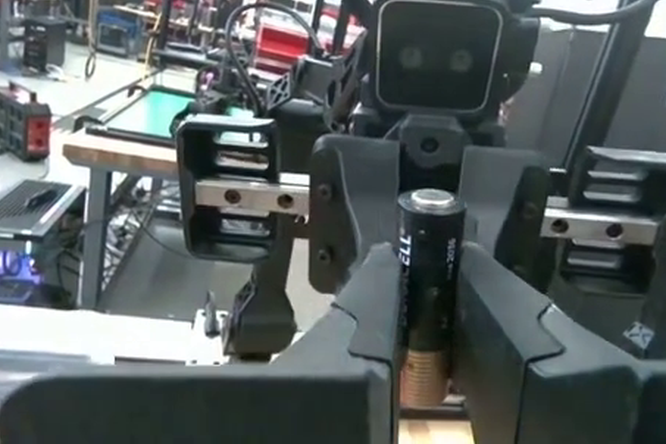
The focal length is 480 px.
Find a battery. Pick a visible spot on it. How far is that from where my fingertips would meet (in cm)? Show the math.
Where the fingertips would meet: pixel (432, 270), depth ≈ 11.0 cm
Battery: pixel (432, 210), depth ≈ 9.1 cm
Ahead = object depth − fingertip depth = 9.1 − 11.0 = -1.9 cm
Right of the fingertips ≈ -0.2 cm
Down from the fingertips ≈ -1.4 cm
Distance = √(ahead² + right² + down²) = √((-1.9)² + (-0.2)² + (-1.4)²) = 2.4 cm
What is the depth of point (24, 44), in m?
4.574
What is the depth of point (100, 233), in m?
1.654
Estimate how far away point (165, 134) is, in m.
1.701
